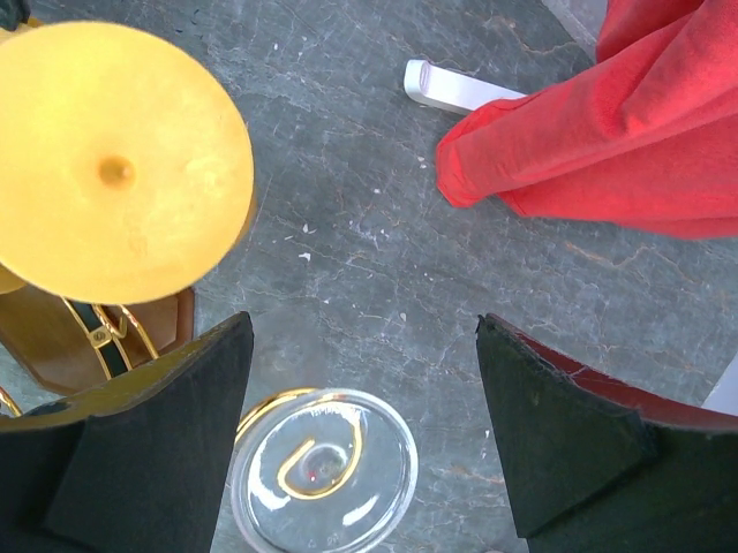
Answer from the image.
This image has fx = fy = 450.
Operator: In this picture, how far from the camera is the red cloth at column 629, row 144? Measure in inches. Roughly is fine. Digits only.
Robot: 8
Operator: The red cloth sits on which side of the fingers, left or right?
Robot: right
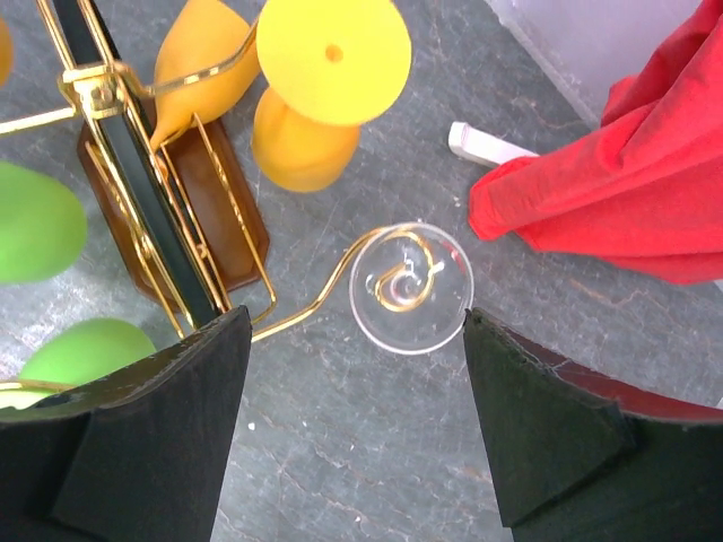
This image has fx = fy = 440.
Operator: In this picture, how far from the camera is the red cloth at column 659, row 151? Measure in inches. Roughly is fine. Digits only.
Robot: 10
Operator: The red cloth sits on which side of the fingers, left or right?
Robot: right
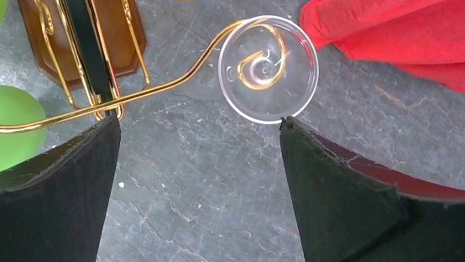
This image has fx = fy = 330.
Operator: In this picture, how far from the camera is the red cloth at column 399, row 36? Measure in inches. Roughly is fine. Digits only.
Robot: 16
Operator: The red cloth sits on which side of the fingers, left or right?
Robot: right
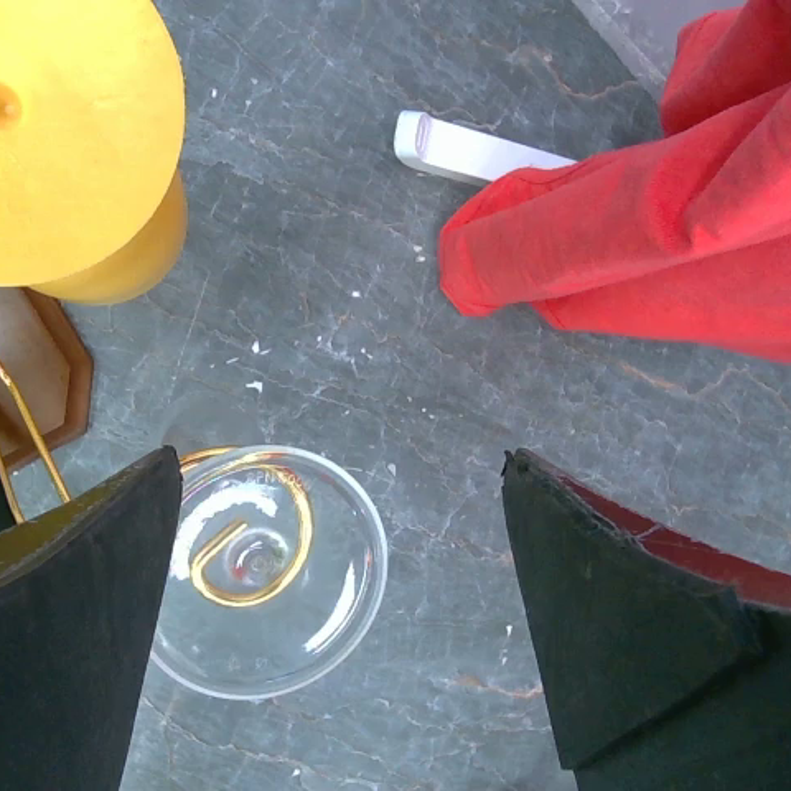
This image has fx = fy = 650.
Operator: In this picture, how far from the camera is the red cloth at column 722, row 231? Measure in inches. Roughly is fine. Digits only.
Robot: 8
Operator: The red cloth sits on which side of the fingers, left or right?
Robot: right
